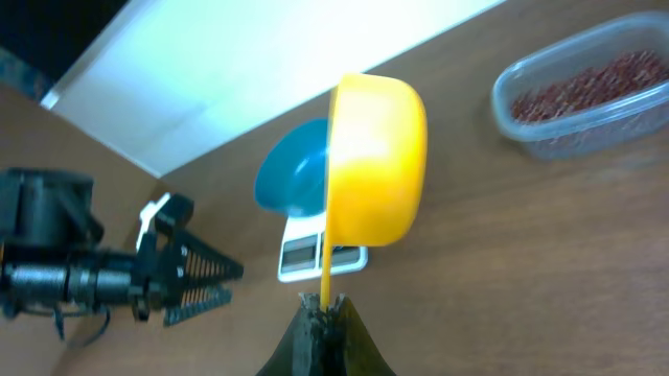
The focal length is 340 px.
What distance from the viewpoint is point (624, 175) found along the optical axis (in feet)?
1.089

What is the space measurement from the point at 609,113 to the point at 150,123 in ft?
3.463

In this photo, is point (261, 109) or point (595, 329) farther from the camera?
point (261, 109)

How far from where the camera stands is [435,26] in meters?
0.663

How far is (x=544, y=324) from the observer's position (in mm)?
303

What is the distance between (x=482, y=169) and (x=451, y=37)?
0.338 meters

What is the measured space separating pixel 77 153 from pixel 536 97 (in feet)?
3.886

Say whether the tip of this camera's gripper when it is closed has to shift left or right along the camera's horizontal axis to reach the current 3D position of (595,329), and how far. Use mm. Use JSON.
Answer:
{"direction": "right", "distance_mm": 220}

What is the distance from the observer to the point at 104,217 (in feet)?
3.357

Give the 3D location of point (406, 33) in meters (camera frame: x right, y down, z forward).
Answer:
(0.151, -0.310, 0.682)

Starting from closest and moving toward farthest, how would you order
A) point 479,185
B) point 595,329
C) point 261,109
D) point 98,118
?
point 595,329 → point 479,185 → point 261,109 → point 98,118

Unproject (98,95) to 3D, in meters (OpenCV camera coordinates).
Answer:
(-0.647, -0.256, 0.935)

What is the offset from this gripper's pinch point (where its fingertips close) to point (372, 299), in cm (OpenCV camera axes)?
(5.1, 10.4, 32.6)

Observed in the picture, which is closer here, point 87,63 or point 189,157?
point 87,63

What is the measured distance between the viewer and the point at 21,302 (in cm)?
30.7

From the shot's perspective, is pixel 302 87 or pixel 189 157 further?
pixel 189 157

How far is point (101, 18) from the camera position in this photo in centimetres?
83.4

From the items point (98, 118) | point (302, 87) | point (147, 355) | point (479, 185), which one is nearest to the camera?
point (479, 185)

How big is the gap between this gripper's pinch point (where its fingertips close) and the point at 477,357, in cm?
29.2

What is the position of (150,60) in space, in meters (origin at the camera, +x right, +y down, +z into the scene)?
(-0.442, -0.311, 0.821)

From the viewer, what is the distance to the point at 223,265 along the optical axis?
346 mm

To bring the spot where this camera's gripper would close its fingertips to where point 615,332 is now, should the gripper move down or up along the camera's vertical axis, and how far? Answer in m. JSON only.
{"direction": "down", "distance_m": 0.083}

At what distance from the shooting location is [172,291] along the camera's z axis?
0.305 meters

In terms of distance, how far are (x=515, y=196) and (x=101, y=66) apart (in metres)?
0.977

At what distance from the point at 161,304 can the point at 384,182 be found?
31.2cm

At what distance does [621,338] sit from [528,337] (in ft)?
0.216

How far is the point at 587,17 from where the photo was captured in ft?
1.556
